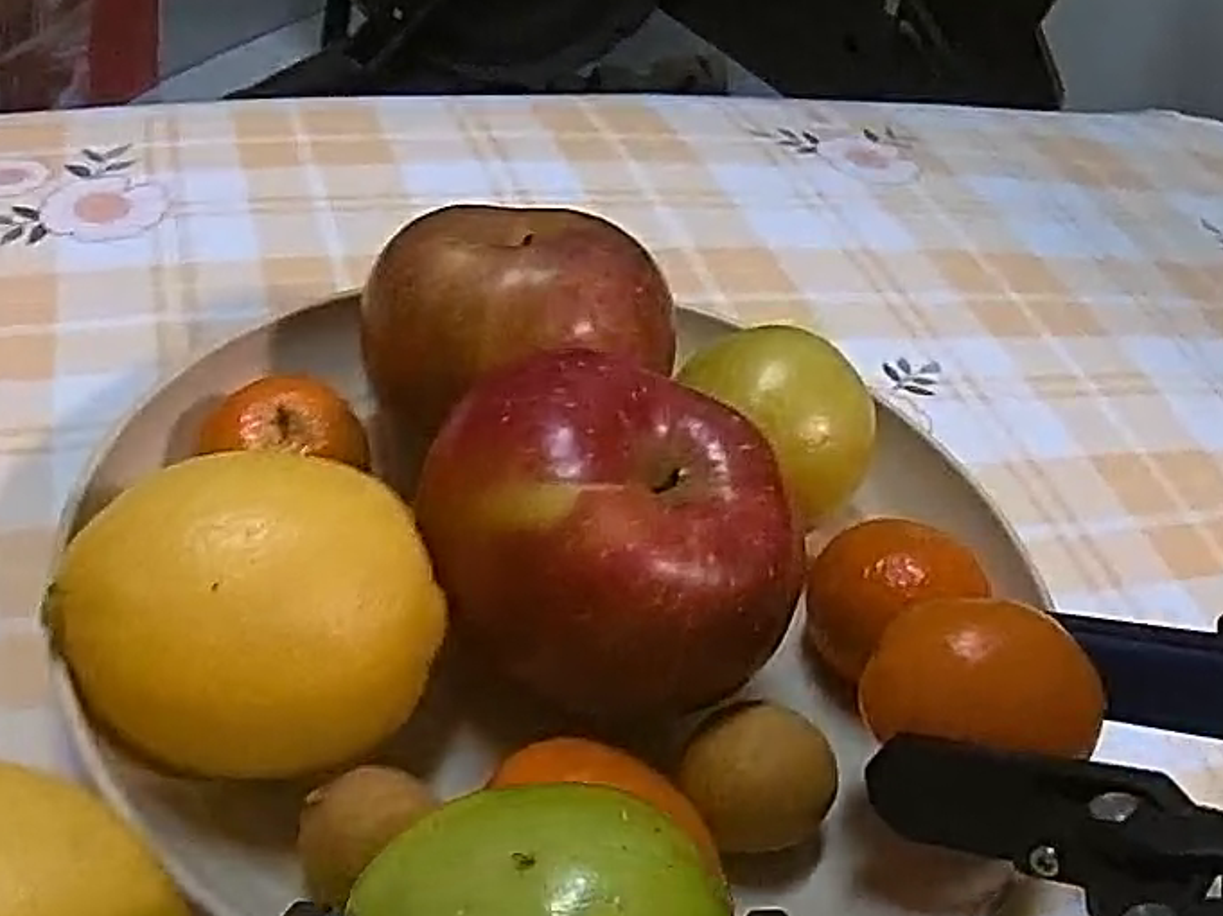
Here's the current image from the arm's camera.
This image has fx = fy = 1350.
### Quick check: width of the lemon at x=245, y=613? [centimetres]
About 6.1 cm.

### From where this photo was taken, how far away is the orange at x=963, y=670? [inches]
8.5 in from the camera.

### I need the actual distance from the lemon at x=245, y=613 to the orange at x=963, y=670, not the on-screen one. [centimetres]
Straight line: 11.7 cm.

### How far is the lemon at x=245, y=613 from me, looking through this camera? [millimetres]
Depth: 205 mm.

